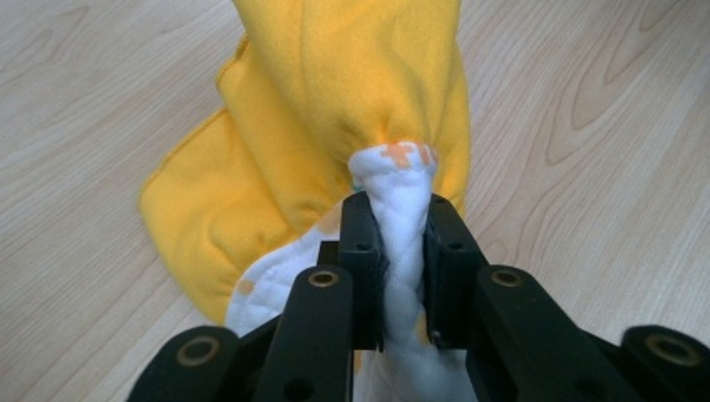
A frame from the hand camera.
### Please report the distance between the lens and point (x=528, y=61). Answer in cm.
21.4 cm

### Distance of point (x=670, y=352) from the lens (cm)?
5.7 cm

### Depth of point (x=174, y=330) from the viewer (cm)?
16.5 cm

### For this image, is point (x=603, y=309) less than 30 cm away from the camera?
yes

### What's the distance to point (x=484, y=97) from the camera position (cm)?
20.6 cm

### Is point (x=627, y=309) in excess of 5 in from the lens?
yes

